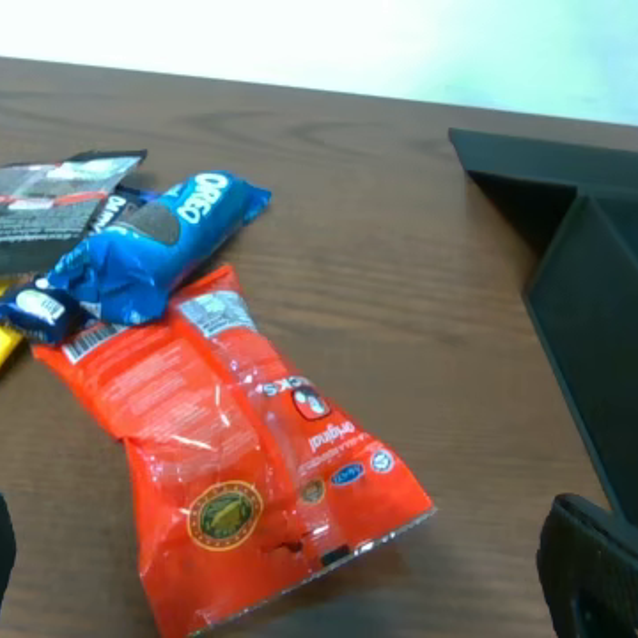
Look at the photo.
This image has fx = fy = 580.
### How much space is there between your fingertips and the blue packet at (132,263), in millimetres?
Roughly 178 mm.

